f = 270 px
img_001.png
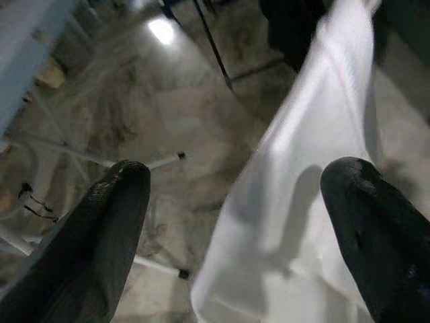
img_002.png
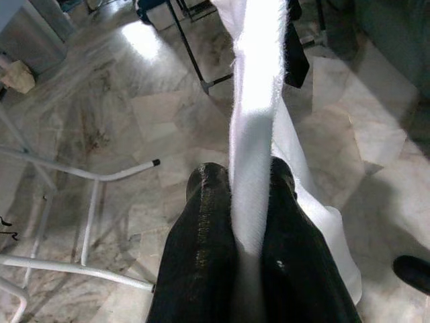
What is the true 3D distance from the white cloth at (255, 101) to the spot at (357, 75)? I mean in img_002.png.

1.115 metres

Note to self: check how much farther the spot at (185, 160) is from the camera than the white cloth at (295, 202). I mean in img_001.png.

0.976 metres

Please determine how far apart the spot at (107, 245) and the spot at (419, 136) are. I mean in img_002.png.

1.036 metres

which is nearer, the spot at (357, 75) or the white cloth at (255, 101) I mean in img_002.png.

the white cloth at (255, 101)

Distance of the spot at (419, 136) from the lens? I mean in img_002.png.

0.806 metres

